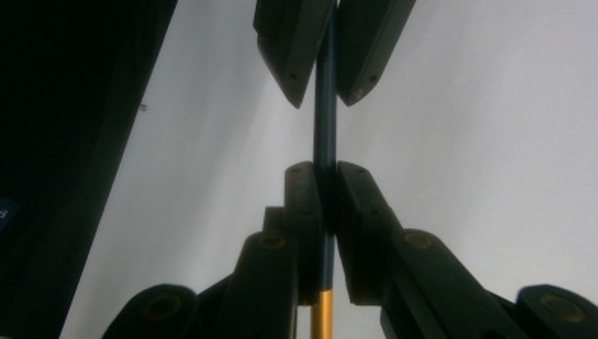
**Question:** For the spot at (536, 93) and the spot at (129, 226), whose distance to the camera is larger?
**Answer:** The spot at (536, 93).

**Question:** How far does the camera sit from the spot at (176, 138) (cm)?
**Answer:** 15.8 cm.

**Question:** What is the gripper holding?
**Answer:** It is holding a thin dark blue stick with a golden-yellow end.

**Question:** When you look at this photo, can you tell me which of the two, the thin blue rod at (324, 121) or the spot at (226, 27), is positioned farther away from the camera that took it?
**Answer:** The spot at (226, 27).

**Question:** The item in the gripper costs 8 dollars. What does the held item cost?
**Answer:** 8 dollars

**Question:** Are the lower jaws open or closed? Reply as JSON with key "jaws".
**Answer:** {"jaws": "closed"}

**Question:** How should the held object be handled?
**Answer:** Grip gently, avoid bending it.

